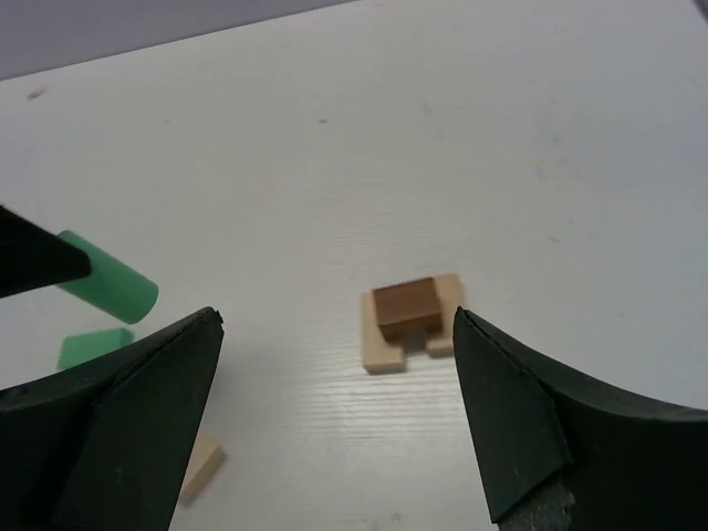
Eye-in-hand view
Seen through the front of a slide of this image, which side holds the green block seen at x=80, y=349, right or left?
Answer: left
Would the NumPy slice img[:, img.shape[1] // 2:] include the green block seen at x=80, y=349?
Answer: no
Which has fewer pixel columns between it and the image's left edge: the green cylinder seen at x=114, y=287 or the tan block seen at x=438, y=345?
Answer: the green cylinder
